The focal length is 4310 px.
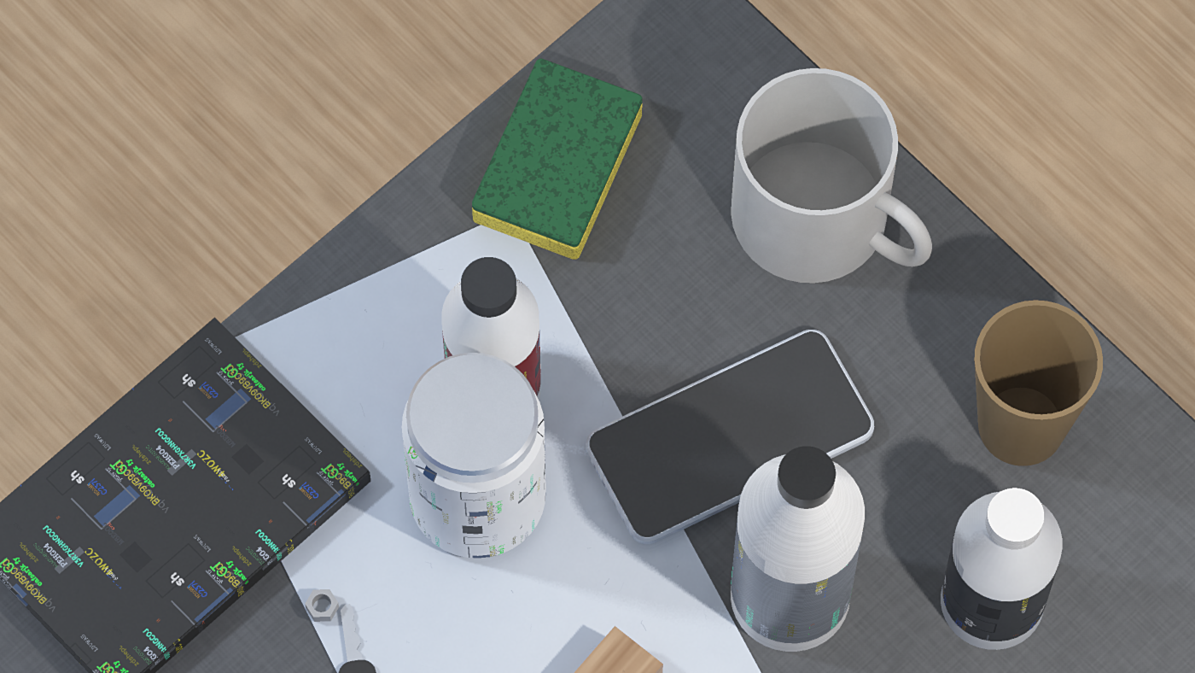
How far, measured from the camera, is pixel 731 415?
2445 millimetres

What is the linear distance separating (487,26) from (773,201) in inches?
34.97

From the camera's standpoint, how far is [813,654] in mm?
2402

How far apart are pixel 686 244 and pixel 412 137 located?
75.5cm

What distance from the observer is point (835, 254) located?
2452mm

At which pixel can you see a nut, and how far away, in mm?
(317, 596), 2406 mm

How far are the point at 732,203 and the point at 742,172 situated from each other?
0.071 m

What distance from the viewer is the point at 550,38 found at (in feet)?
10.669

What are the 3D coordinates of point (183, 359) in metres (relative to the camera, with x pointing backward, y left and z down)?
(-2.449, 0.235, 0.013)

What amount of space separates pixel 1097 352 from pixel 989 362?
7.1cm

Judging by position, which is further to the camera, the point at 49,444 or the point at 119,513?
the point at 49,444

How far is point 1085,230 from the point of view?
3193 mm

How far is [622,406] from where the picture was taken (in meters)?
2.457

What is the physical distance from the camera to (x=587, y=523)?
7.969 ft

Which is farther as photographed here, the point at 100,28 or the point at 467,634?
the point at 100,28

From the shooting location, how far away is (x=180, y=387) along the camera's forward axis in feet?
8.013

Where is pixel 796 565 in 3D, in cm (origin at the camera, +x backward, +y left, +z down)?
(-227.4, -10.5, 12.1)

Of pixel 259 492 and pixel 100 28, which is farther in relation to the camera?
pixel 100 28
